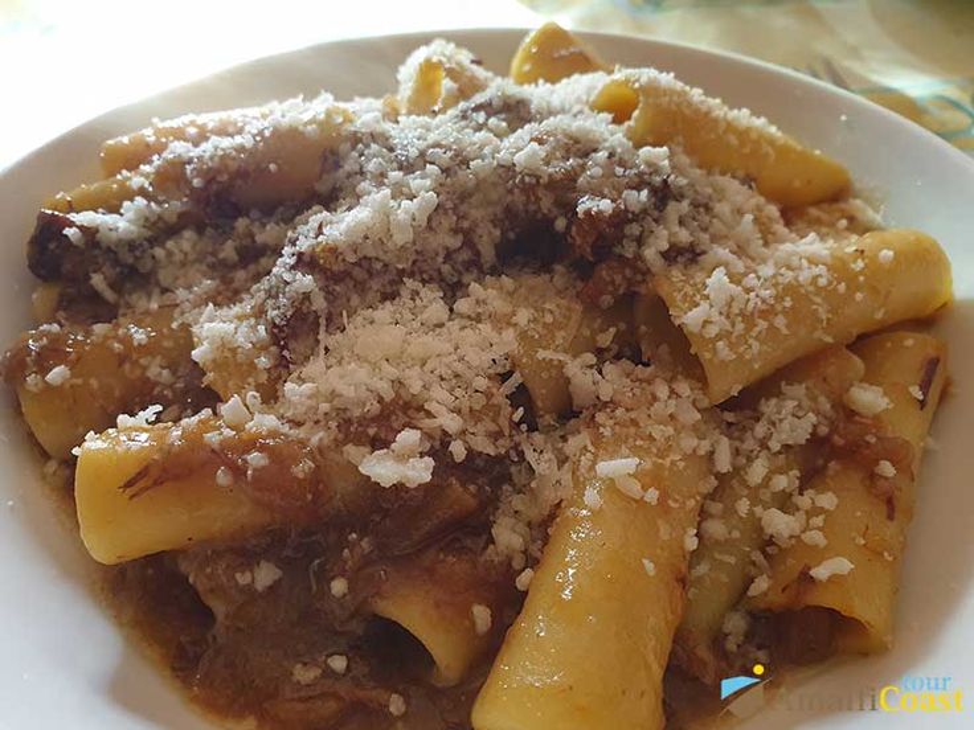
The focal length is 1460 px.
<question>What's the z-distance of the tube pasta at (745, 524) from the camera?</question>
<answer>19.2 centimetres</answer>
